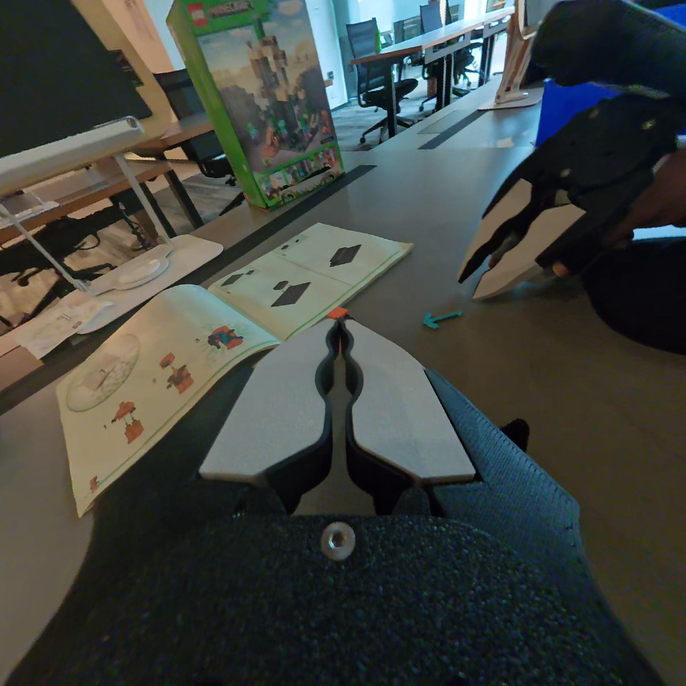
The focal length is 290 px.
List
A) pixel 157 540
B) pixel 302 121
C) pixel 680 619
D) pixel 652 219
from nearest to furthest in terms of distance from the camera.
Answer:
pixel 157 540
pixel 680 619
pixel 652 219
pixel 302 121

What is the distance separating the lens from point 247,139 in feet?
1.54

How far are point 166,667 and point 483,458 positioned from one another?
6.5 cm

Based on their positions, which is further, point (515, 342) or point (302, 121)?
point (302, 121)

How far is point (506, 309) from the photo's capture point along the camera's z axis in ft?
0.83

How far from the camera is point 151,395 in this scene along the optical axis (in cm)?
24.5

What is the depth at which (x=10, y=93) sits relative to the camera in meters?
0.30

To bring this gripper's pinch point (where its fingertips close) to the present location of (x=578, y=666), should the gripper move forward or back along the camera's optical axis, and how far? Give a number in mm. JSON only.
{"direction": "back", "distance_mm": 106}

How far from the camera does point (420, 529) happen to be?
0.05m

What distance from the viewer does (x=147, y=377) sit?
0.26 m

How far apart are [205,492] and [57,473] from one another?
0.885 feet

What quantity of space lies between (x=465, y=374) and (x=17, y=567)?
12.77 inches

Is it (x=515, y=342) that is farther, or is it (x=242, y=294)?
(x=242, y=294)

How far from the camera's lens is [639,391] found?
0.596 feet

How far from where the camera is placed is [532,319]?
0.782 ft

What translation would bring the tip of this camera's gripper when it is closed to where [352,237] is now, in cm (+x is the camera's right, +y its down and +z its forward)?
(1.4, -13.7, 25.2)

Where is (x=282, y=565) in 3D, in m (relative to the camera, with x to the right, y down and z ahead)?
(-0.010, 0.036, 0.046)

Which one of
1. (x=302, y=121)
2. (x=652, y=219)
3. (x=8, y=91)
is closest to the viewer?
(x=652, y=219)

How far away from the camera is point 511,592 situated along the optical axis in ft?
0.14

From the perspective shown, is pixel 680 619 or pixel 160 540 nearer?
pixel 160 540

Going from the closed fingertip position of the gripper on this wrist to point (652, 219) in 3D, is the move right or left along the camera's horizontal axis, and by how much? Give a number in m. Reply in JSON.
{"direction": "right", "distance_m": 0.228}

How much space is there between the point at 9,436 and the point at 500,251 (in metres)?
0.49

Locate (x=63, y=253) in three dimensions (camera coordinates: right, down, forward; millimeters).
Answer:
(-1492, -477, 1534)

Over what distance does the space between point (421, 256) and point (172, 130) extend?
1870 millimetres

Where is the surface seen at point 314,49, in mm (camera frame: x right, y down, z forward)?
(-46, -485, 476)

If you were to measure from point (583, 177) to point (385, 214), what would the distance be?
26.5 centimetres

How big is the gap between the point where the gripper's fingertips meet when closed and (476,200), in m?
0.37
